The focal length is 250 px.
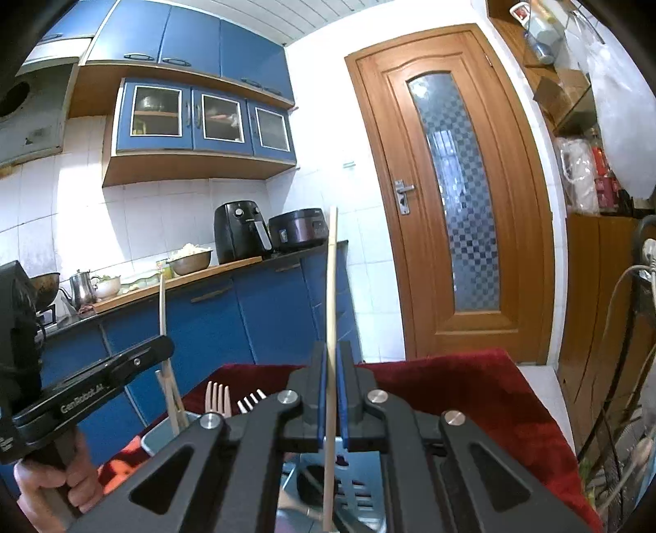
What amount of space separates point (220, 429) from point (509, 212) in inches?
50.97

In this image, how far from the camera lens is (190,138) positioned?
32.71 inches

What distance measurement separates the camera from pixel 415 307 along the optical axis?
1.311 metres

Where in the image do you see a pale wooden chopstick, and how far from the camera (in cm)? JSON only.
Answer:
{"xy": [332, 279], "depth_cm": 13.1}

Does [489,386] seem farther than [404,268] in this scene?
No

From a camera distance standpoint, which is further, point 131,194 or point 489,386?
point 131,194

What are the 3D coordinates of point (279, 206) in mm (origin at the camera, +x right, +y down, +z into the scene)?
(-327, -519, 1605)

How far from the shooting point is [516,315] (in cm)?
100.8

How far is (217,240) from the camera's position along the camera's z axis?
1102mm

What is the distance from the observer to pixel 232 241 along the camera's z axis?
3.396 feet

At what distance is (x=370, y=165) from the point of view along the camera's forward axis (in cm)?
123.2

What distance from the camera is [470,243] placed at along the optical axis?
3.550ft

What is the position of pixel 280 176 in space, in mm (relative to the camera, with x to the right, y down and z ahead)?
(-319, -720, 1540)

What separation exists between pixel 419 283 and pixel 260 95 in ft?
4.563

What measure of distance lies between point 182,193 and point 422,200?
1.245 meters

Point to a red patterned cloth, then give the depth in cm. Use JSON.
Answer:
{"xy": [472, 390], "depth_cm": 27.4}

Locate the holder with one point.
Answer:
(164,439)

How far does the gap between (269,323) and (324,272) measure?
17.58 inches

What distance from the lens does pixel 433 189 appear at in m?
1.104

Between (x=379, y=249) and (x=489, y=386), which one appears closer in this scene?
(x=489, y=386)
